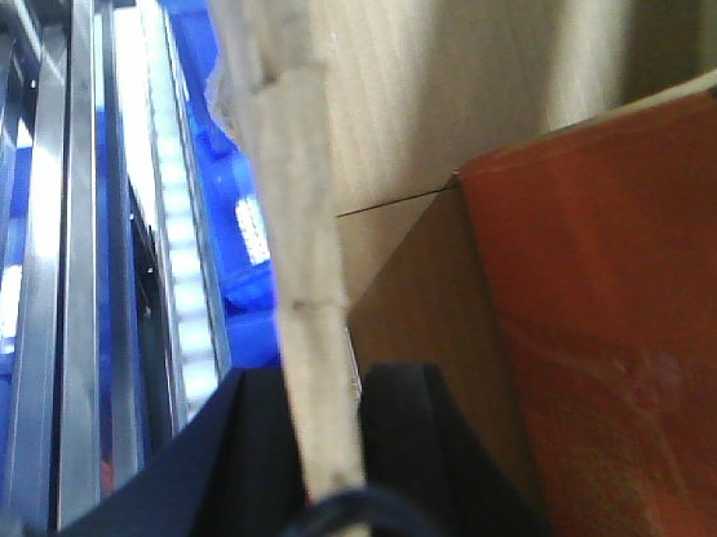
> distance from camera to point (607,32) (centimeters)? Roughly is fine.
28 cm, roughly.
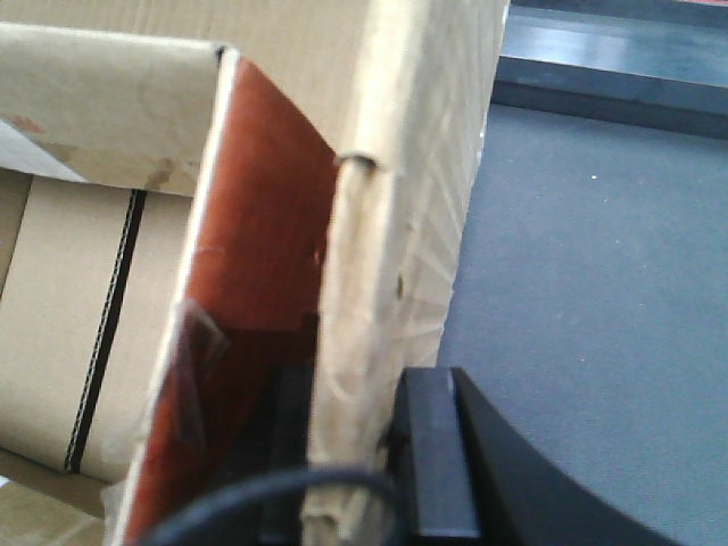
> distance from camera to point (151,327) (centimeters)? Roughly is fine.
29 cm, roughly.
